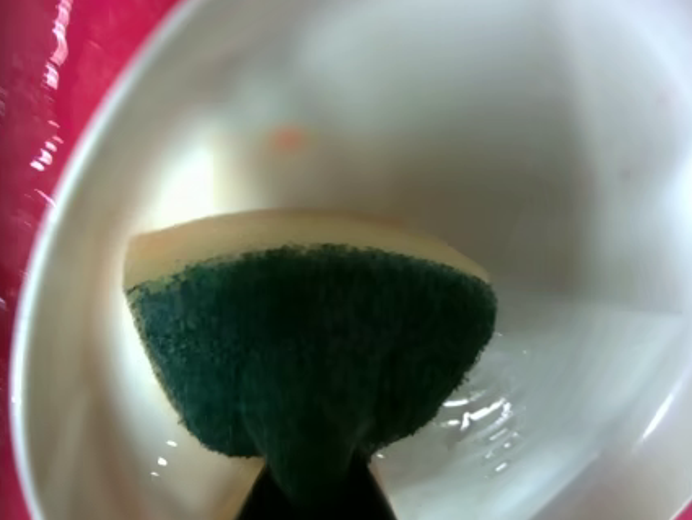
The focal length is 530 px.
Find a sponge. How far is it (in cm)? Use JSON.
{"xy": [315, 313], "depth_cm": 7.9}
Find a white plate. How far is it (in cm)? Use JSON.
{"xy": [598, 136], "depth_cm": 11.1}
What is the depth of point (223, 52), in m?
0.081
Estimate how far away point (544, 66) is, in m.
0.100
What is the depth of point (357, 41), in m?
0.088
